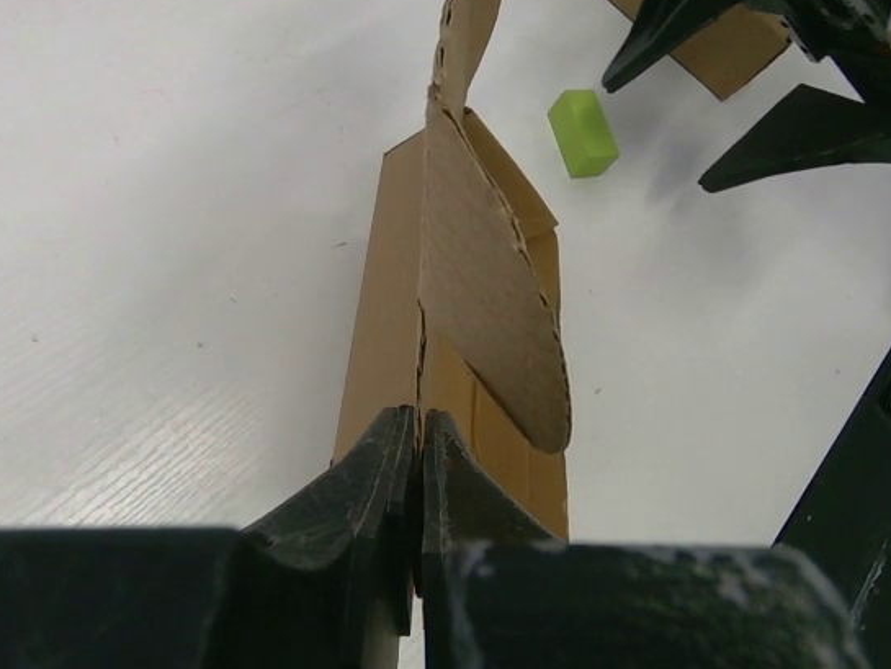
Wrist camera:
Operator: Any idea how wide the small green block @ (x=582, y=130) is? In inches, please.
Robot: 1.3 inches
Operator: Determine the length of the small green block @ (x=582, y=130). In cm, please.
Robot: 5.5 centimetres
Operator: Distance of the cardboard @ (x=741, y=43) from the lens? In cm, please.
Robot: 45.8 centimetres
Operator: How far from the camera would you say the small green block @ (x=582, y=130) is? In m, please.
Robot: 0.398 metres
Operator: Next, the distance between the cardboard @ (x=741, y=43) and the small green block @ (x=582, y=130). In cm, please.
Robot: 16.5 centimetres
